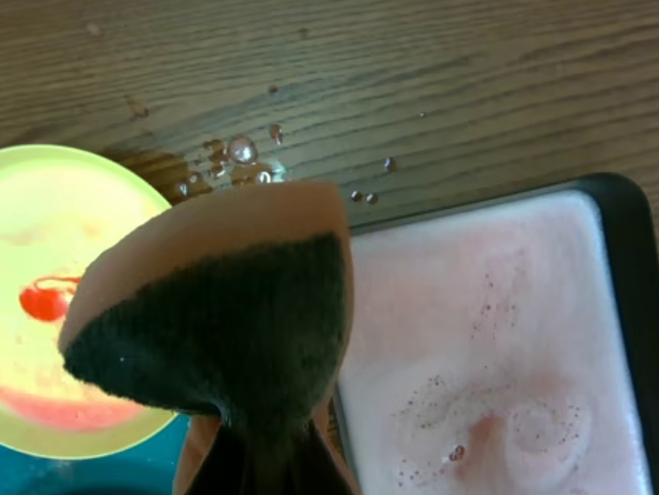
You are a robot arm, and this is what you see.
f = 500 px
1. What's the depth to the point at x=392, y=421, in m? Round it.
The point at x=392, y=421 sits 0.31 m from the camera.
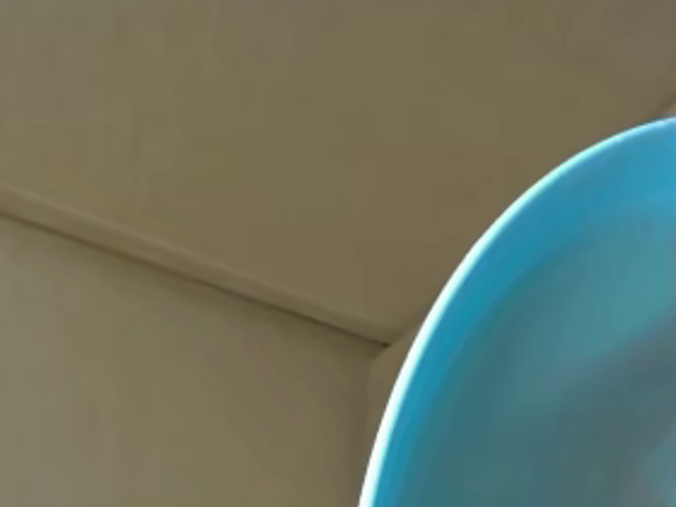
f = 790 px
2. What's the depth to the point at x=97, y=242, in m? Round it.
The point at x=97, y=242 sits 0.85 m from the camera.
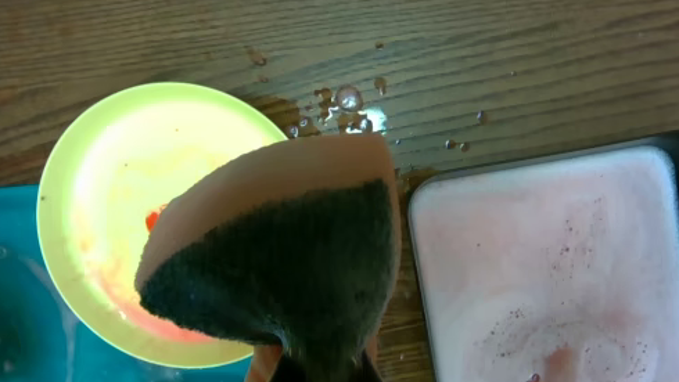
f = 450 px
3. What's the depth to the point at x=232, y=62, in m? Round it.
The point at x=232, y=62 sits 0.31 m from the camera.
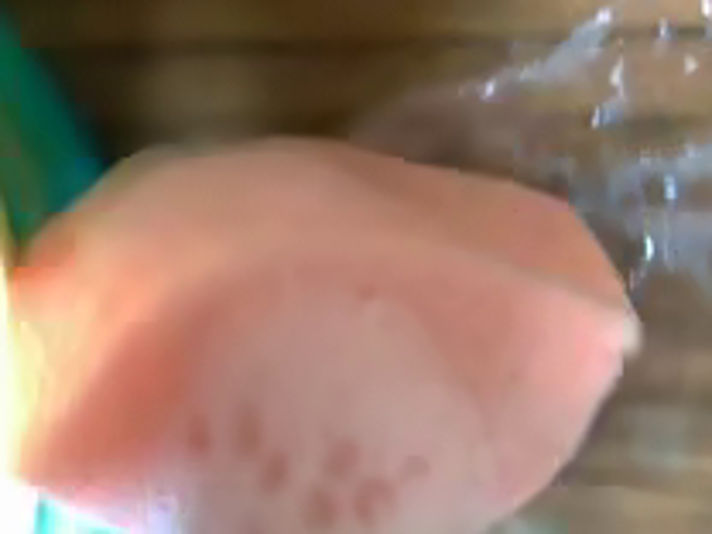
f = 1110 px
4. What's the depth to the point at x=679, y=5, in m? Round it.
The point at x=679, y=5 sits 0.12 m from the camera.
